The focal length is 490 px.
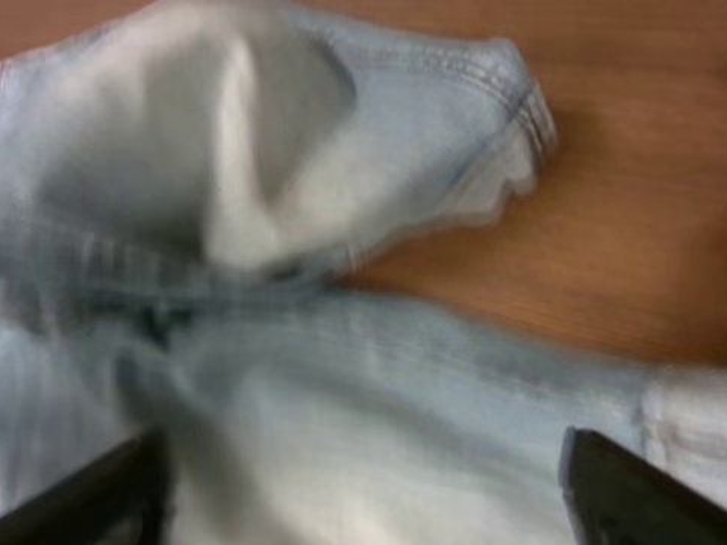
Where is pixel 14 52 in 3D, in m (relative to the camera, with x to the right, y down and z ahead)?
(-0.277, -0.175, 0.396)

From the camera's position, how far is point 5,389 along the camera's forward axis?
34.1 centimetres

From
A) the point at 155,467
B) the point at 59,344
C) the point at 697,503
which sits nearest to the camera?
the point at 697,503

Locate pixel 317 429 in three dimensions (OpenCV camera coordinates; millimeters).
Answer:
(-22, 77, 241)

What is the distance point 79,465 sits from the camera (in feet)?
0.997

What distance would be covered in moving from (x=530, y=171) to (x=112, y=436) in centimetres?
27.7

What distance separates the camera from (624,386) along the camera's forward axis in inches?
7.47

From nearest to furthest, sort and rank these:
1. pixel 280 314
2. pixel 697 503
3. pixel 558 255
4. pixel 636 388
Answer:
pixel 697 503, pixel 636 388, pixel 558 255, pixel 280 314

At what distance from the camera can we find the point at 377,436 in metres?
0.230

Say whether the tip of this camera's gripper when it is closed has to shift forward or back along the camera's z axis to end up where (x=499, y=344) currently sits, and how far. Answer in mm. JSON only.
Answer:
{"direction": "forward", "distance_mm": 118}

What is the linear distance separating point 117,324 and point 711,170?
32.0cm

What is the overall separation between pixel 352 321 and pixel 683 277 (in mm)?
144

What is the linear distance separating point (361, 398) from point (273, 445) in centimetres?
5.3

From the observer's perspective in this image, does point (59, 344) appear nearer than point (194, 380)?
No

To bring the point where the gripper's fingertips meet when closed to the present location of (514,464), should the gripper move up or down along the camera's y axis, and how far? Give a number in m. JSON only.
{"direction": "down", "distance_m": 0.046}

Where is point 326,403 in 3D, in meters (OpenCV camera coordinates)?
(-0.018, 0.064, 0.243)

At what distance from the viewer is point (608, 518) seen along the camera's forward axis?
7.9cm

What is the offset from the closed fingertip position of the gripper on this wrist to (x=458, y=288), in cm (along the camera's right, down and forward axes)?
(4.0, -2.7, 12.9)

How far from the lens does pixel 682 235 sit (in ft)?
0.624

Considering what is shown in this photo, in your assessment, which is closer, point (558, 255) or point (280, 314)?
point (558, 255)

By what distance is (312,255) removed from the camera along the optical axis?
249 millimetres

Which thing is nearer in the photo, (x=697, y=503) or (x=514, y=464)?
(x=697, y=503)

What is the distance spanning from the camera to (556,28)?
0.729 ft

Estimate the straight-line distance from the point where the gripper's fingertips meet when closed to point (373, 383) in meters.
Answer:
0.142

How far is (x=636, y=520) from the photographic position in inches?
2.75

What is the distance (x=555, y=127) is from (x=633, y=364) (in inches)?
4.20

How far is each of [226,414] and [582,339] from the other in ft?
0.598
